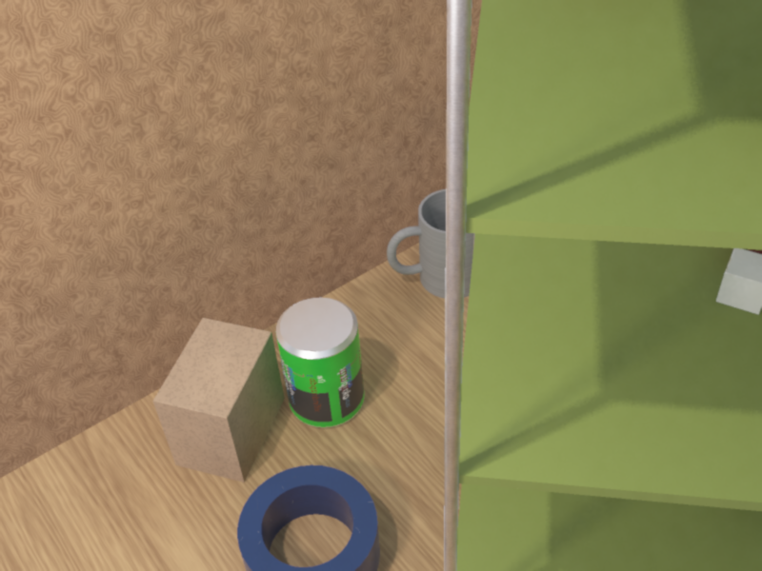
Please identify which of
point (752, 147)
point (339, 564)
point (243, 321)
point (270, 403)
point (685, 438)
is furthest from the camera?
point (243, 321)

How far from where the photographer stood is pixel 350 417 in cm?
88.9

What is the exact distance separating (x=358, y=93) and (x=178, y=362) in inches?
17.33

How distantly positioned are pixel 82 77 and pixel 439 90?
0.484m

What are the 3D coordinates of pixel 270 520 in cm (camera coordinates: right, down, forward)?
(-9.3, 20.0, 79.1)

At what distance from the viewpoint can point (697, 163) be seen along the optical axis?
45.2 cm

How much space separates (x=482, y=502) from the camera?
0.815 metres

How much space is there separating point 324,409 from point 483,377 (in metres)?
0.263

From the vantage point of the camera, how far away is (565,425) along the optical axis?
60.7 cm

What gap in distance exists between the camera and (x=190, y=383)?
2.650 feet

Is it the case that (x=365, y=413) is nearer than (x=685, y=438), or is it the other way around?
(x=685, y=438)

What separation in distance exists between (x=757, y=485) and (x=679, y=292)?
16.6cm

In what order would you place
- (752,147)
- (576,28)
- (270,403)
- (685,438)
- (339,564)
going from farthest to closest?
1. (270,403)
2. (339,564)
3. (685,438)
4. (576,28)
5. (752,147)

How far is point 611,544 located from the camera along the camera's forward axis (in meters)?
0.781

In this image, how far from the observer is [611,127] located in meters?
0.475

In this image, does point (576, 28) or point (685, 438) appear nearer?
point (576, 28)

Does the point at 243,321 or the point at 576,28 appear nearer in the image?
the point at 576,28

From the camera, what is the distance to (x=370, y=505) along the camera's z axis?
0.773 meters

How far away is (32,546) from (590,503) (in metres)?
0.488

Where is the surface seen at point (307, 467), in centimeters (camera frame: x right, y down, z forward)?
(-6.4, 15.7, 80.3)

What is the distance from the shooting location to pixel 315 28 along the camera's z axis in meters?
1.016

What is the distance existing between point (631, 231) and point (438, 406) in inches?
19.73

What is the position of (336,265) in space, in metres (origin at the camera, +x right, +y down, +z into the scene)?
(-0.060, -0.027, 1.269)
